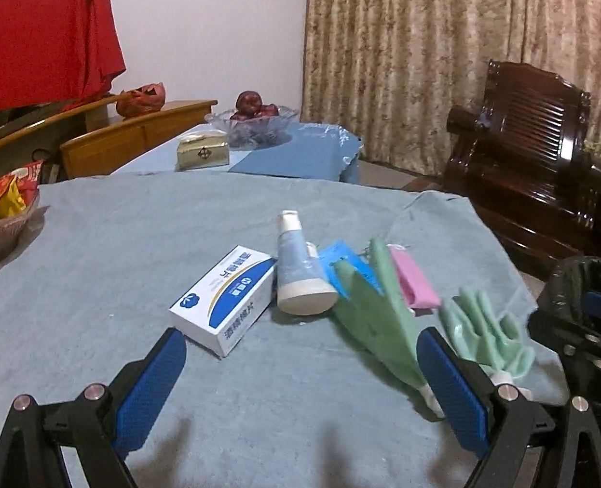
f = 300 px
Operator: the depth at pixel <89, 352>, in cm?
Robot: Looks like 21.5 centimeters.
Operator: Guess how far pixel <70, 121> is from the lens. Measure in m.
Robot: Looks like 0.942 meters.
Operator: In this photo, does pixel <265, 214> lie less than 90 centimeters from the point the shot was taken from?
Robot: Yes
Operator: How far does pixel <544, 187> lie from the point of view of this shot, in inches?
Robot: It's roughly 44.1 inches from the lens.
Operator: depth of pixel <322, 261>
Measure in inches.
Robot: It's about 12.6 inches away.
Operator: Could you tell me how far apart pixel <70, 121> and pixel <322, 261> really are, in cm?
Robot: roughly 134.7 centimeters
